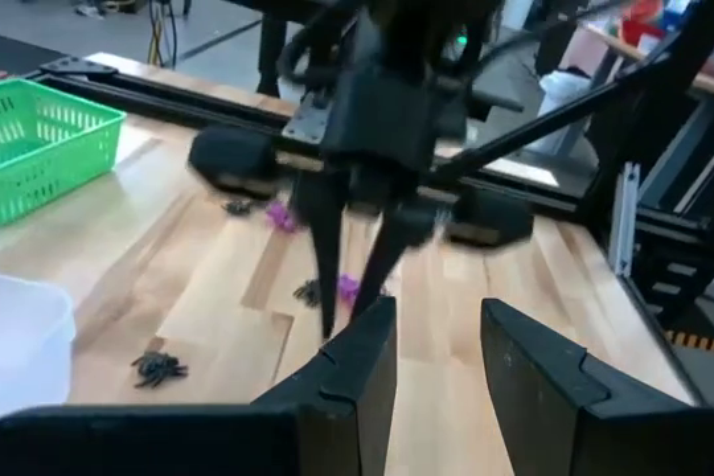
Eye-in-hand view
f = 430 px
1. To slide the black spider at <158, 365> toward the centre of the photo, which side of it should you push on, right or left?
Left.
2. Which way, left or right, should you tell someone standing behind the camera and facing the same way to turn so the black spider is straight ahead?
Left.
3. If this photo were printed and then turned round through a half circle, which side would the green bin at <49, 160> be on, left or right?
Right.
4. In a top-bottom mirrored copy of this photo, which side shows the green bin at <49, 160>, right or left?
Left.
